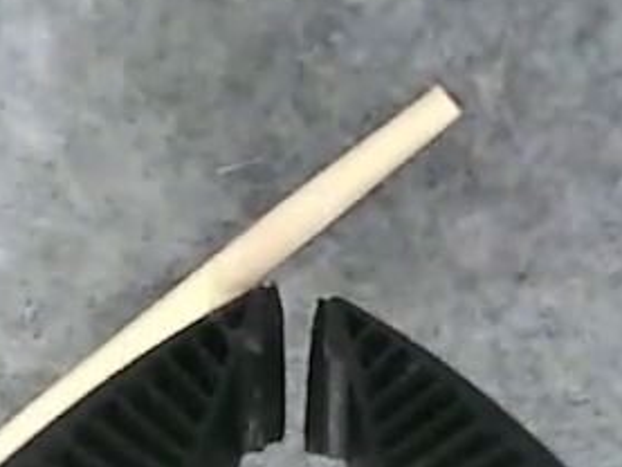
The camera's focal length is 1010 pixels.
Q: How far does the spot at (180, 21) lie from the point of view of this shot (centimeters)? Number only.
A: 11.8
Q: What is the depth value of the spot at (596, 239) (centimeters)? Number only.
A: 12.4
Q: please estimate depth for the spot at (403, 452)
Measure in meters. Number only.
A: 0.102
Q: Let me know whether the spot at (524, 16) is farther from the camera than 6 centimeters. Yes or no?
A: yes
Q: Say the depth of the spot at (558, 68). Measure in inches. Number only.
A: 4.5
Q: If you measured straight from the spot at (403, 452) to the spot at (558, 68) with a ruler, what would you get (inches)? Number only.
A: 1.8
